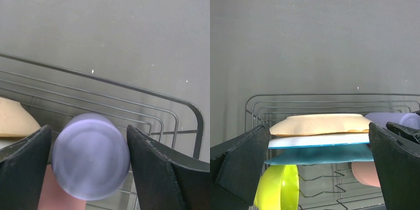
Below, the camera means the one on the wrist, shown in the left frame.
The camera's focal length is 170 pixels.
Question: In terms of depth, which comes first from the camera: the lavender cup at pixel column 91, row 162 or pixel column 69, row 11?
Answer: the lavender cup at pixel column 91, row 162

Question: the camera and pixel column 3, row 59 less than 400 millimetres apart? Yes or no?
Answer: yes

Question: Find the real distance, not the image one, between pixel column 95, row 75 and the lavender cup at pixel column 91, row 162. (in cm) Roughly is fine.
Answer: 18 centimetres

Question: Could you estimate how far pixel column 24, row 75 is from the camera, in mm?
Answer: 280 millimetres

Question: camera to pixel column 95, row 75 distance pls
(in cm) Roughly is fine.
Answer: 28 centimetres

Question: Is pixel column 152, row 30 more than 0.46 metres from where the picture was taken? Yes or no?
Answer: no

